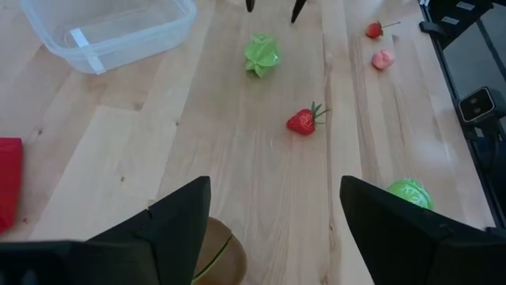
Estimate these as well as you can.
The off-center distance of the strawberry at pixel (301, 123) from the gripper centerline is 4.6 centimeters right.
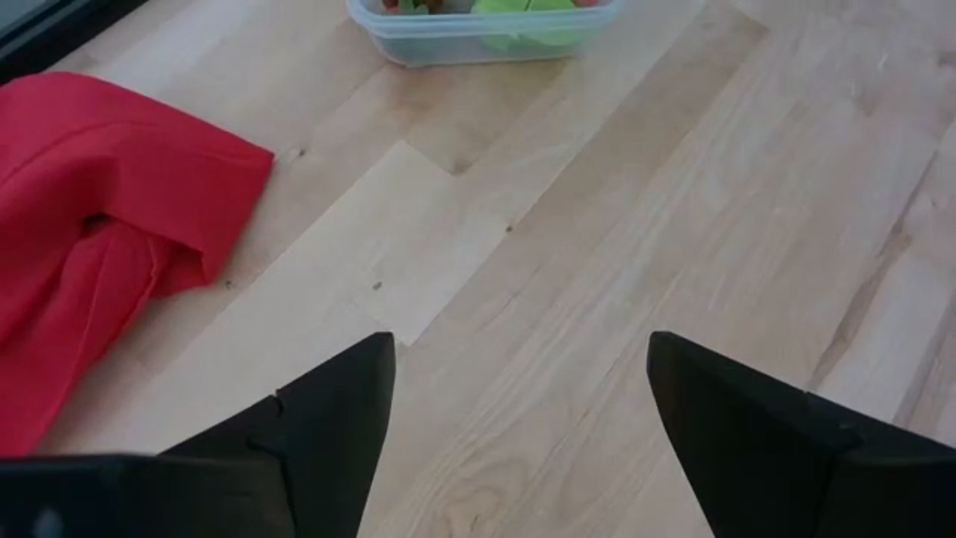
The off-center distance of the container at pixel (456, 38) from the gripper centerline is 2.7 centimeters left.
